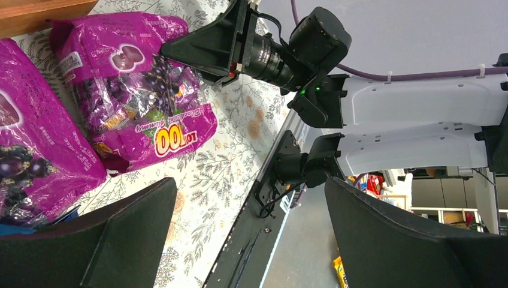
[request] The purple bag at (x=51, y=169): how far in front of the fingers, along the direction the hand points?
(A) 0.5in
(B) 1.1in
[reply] (B)
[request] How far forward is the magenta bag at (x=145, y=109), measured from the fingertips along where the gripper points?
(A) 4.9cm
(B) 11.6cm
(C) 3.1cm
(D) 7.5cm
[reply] (B)
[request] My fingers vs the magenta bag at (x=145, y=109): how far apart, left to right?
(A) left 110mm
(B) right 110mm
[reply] (A)
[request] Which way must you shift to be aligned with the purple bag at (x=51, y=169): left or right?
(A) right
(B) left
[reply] (B)
